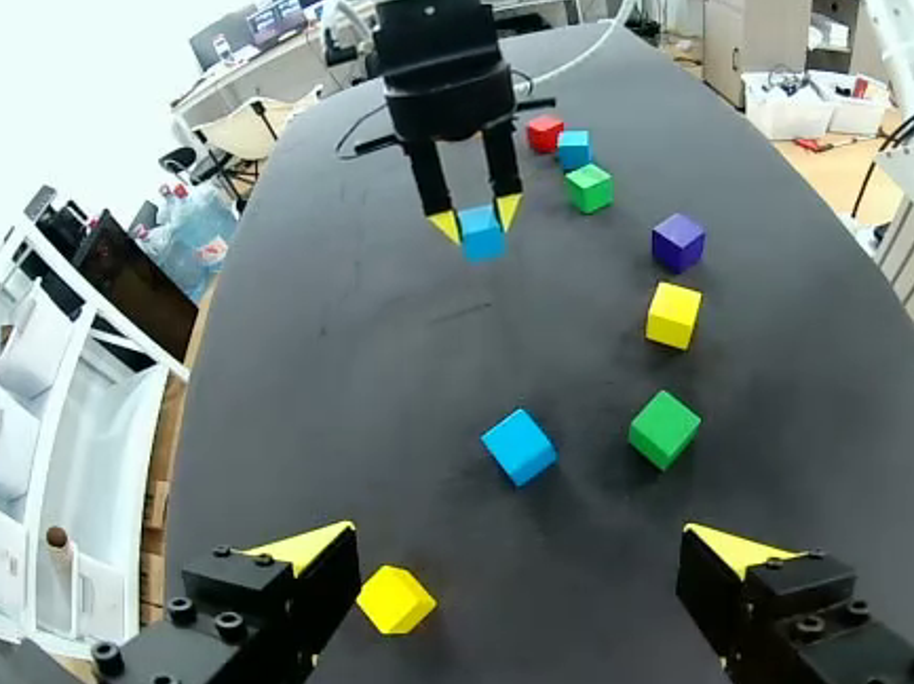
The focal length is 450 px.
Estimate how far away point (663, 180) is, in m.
0.390
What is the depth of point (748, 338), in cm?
29.0
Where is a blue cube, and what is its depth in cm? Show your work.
Position in the image: (522, 448)
Edge pixels: (501, 422), (539, 471)
Apparent span = sqrt((539 - 501)**2 + (471 - 422)**2) = 62 px
Actual span ~ 3.6 cm
Distance from the camera = focal length * actual span / apparent span = 450 * 3.6 / 62 = 26.1 cm
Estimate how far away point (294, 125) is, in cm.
69.2
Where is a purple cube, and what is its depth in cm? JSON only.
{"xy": [676, 241], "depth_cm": 30.8}
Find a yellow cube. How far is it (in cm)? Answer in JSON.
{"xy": [672, 317], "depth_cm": 27.7}
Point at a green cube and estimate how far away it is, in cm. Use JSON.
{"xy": [668, 423], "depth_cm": 24.3}
